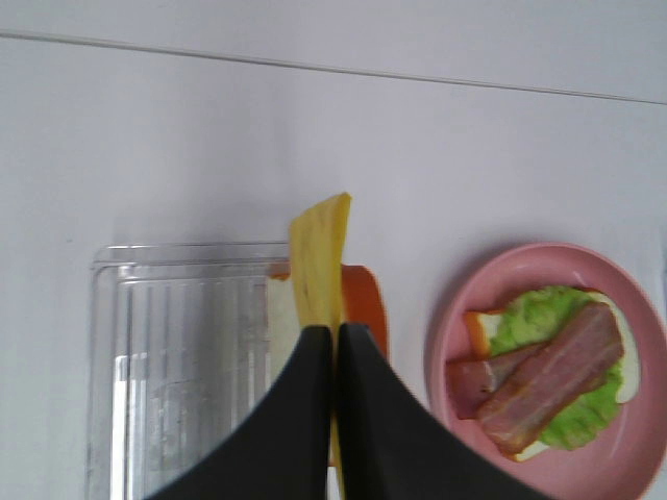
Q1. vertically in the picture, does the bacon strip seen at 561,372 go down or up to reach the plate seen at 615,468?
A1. Down

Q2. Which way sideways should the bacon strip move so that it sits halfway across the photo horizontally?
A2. Left

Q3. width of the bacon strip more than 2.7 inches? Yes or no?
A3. No

